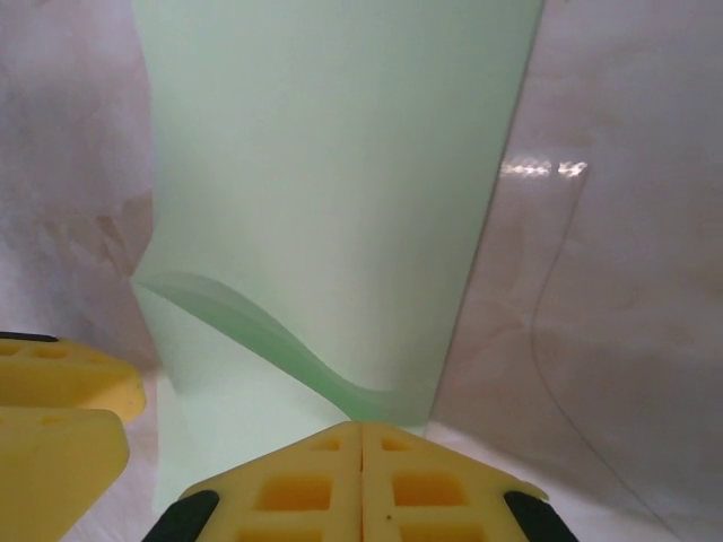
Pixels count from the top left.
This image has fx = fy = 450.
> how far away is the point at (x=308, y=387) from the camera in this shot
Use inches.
4.6 in
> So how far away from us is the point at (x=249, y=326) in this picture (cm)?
12.4 cm
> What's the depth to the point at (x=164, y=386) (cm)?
15.3 cm
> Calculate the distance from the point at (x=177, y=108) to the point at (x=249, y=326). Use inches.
2.4 in
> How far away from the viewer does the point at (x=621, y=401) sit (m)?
0.080 m
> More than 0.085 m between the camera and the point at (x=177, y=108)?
Yep
